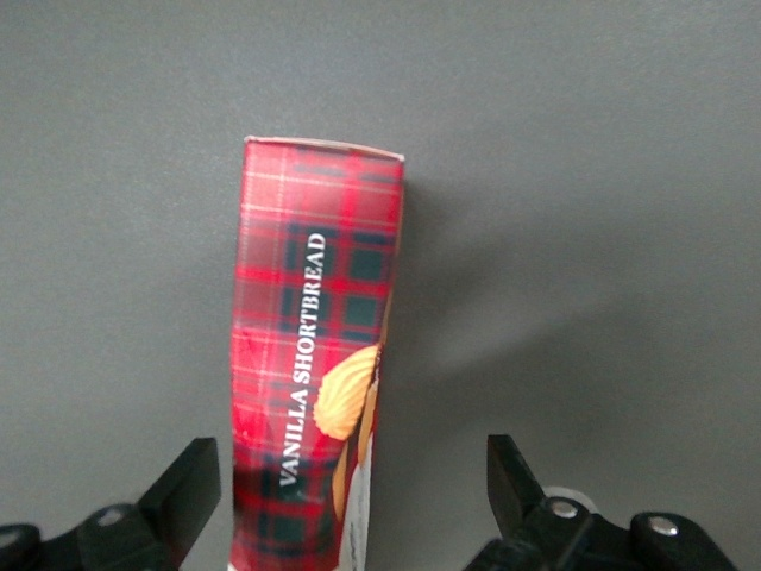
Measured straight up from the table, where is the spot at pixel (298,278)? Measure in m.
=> 0.105 m
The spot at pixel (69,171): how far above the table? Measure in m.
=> 0.000 m
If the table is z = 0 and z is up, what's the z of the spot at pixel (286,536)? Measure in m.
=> 0.107 m
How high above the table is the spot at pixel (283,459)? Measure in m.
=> 0.107 m
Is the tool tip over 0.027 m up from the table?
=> Yes
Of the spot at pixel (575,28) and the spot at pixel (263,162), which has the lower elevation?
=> The spot at pixel (575,28)
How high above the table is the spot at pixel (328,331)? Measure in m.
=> 0.105 m
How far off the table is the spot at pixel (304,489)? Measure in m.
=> 0.107 m
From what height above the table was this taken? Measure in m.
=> 0.220 m
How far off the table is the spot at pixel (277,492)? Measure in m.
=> 0.108 m
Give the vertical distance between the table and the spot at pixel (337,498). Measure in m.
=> 0.102 m
